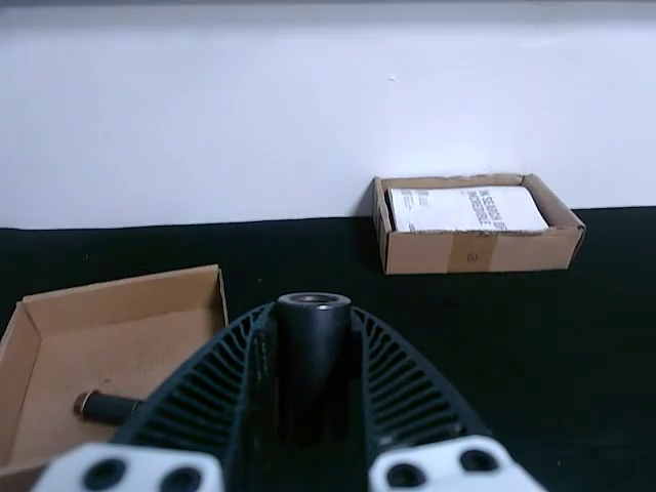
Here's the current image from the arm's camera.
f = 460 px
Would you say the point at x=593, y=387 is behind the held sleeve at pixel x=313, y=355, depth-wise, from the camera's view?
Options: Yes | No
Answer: Yes
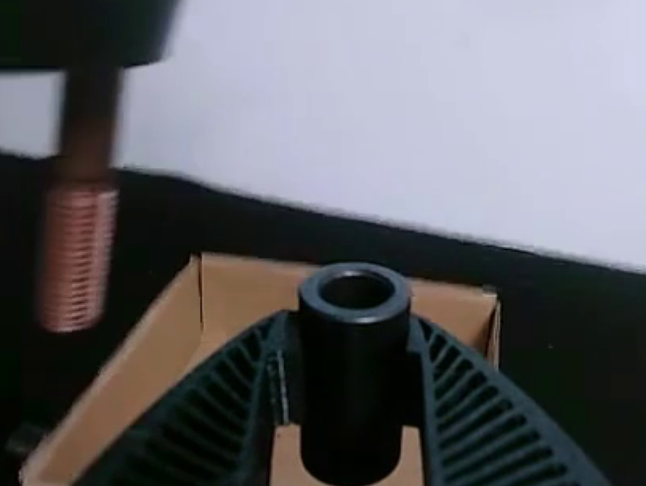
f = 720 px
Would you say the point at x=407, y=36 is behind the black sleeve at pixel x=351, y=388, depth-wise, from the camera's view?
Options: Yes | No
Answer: Yes
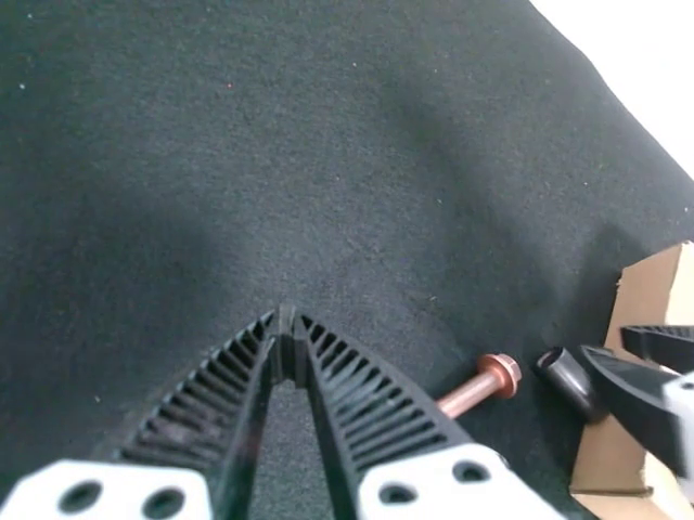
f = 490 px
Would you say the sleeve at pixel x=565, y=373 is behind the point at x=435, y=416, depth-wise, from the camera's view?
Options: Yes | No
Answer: Yes
